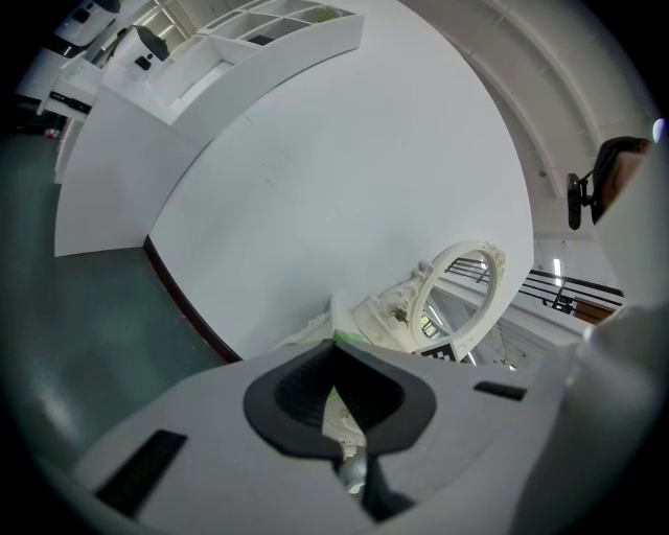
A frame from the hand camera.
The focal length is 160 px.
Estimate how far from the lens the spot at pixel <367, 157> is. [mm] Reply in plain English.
From the viewpoint of this photo, the spot at pixel <367, 157> is 623 mm away.
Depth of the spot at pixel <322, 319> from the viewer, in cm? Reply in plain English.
The estimated depth of the spot at pixel <322, 319> from the camera is 62.4 cm.
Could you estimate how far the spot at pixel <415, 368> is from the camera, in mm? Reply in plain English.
Looking through the camera, the spot at pixel <415, 368> is about 64 mm away.
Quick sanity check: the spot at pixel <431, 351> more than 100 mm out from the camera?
yes
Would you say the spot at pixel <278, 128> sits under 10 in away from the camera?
no
